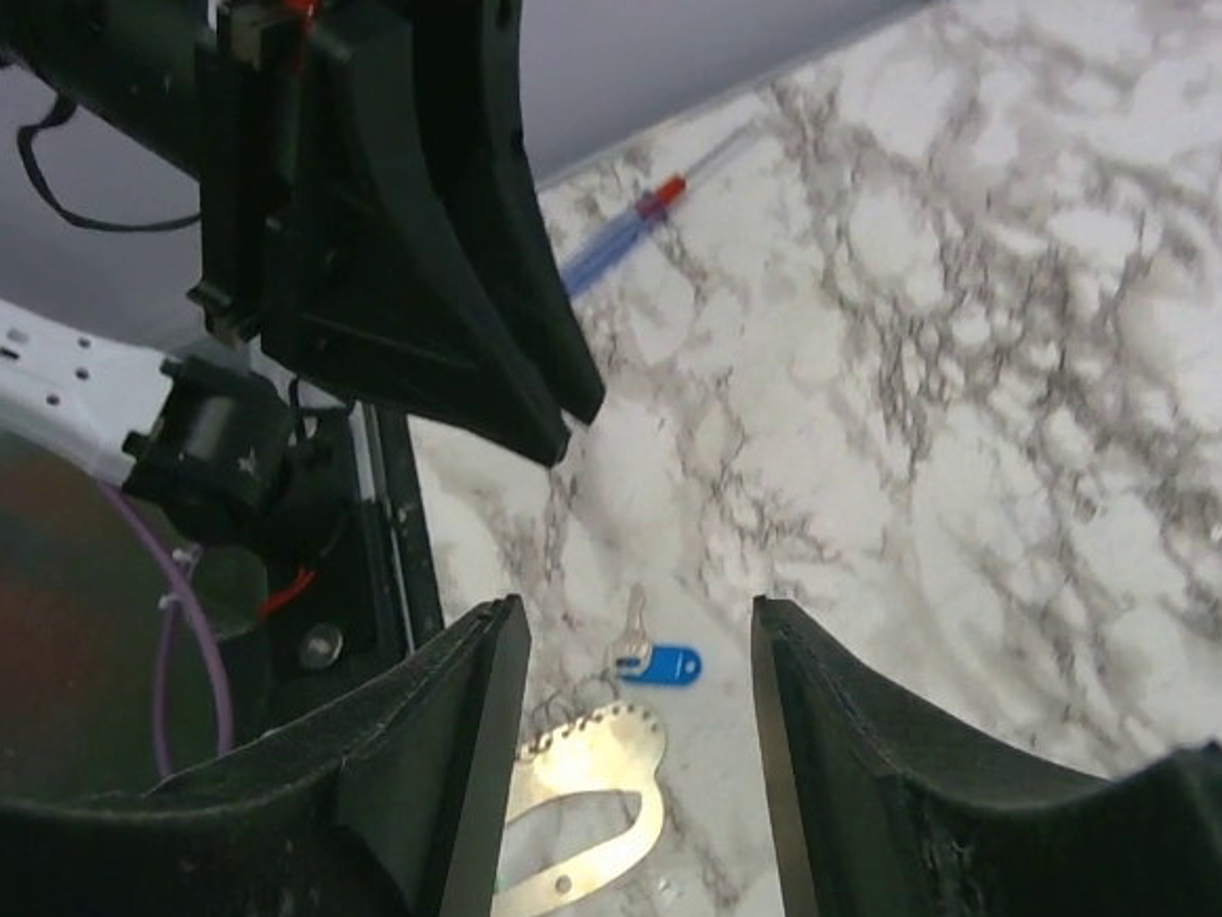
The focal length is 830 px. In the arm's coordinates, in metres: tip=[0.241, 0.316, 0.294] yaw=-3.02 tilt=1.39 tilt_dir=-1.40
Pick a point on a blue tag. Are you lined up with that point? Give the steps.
Blue tag: at (676, 663)
Going straight down, the gripper lands at: (820, 836)
Offset right in the image: about -0.069 m
Offset up in the image: about 0.090 m
Image right, in the arm's axes = (cos(yaw), sin(yaw)) = (cos(-3.02), sin(-3.02)) = (-0.993, -0.121)
Image up, in the arm's axes = (-sin(yaw), cos(yaw)) = (0.121, -0.993)
Move = offset right * image right + offset up * image up = -0.069 * (-0.993, -0.121) + 0.090 * (0.121, -0.993) = (0.079, -0.081) m
Target = tip + move = (0.241, 0.316) + (0.079, -0.081) = (0.320, 0.235) m
Distance to move = sqrt(0.079^2 + (-0.081)^2) = 0.113 m
Lined up (within 0.02 m)? 0.113 >= 0.02, so no
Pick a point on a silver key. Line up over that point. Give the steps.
Silver key: at (629, 650)
Going straight down, the gripper lands at: (820, 836)
Offset right in the image: about -0.095 m
Offset up in the image: about 0.101 m
Image right, in the arm's axes = (cos(yaw), sin(yaw)) = (cos(-3.02), sin(-3.02)) = (-0.993, -0.121)
Image up, in the arm's axes = (-sin(yaw), cos(yaw)) = (0.121, -0.993)
Move = offset right * image right + offset up * image up = -0.095 * (-0.993, -0.121) + 0.101 * (0.121, -0.993) = (0.107, -0.089) m
Target = tip + move = (0.241, 0.316) + (0.107, -0.089) = (0.348, 0.227) m
Distance to move = sqrt(0.107^2 + (-0.089)^2) = 0.139 m
Lined up before moving (within 0.02 m)? 0.139 >= 0.02, so no
